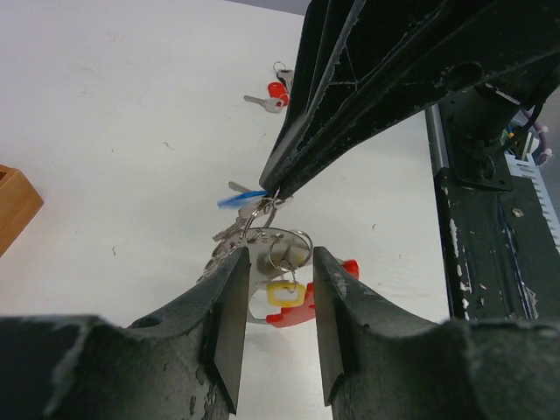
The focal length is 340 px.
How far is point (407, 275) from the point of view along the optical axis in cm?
32.0

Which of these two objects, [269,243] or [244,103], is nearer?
[269,243]

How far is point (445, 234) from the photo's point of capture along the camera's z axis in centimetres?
35.6

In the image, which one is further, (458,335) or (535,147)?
(535,147)

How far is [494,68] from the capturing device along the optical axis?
0.082m

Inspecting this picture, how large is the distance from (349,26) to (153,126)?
0.357 meters

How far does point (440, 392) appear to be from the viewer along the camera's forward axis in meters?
0.036

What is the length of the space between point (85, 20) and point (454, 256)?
0.600 m

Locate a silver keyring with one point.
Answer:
[282, 241]

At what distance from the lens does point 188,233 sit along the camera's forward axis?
319mm

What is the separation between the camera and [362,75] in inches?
3.65

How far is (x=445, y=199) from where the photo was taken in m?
0.379

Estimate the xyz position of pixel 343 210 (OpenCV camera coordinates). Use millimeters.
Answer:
(60, 1, 356)

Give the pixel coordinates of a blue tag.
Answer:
(238,200)

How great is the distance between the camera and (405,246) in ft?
1.113

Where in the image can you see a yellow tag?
[286, 294]

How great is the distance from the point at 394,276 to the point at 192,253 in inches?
7.38

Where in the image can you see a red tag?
(306,312)

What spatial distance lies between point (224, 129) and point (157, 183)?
0.347ft

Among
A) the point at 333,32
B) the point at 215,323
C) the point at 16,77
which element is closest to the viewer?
the point at 215,323

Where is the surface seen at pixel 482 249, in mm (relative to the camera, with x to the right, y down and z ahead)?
(200, 41, 343)
